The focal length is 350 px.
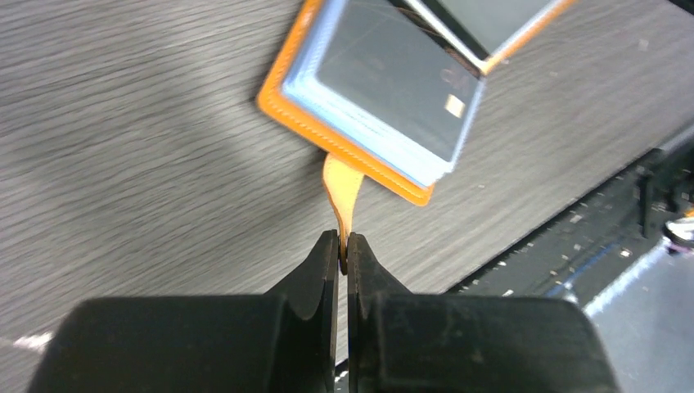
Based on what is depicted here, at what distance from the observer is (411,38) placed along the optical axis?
15.8 centimetres

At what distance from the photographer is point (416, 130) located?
0.173m

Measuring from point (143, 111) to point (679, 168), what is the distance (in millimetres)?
450

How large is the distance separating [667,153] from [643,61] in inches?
4.32

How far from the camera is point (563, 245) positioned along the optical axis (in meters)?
0.293

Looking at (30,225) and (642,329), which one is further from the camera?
(642,329)

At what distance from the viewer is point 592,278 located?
12.81 inches

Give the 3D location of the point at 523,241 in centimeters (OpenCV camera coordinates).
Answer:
(13.4, 3.4, 26.7)

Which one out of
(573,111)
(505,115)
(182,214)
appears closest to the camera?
(182,214)

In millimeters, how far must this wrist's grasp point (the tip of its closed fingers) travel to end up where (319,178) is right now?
39

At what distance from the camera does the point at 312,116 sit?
0.150 metres

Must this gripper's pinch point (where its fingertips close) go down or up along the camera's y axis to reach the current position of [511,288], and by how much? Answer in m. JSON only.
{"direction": "down", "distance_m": 0.052}

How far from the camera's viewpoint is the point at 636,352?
421mm

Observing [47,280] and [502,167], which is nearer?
[47,280]

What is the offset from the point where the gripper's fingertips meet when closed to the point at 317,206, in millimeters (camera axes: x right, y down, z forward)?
(-12, -14, 29)

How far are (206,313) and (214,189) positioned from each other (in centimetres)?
12.9

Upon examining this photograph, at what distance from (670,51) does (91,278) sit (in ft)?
1.461

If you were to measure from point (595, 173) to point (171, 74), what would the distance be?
319 mm

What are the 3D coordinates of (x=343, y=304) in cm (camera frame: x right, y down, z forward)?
(-0.2, 6.0, 19.9)

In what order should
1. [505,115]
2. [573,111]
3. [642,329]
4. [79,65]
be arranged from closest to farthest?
[79,65] < [505,115] < [573,111] < [642,329]

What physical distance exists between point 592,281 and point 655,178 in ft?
0.365

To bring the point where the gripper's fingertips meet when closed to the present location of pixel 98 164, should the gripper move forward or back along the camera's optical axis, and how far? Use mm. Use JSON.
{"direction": "back", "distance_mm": 18}

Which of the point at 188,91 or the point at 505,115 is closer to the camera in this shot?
the point at 188,91

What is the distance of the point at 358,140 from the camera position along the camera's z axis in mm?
161

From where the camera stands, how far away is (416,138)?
0.573 ft

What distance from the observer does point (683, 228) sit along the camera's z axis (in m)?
0.354

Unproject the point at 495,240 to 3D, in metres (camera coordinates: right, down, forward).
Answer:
(0.106, 0.030, 0.251)
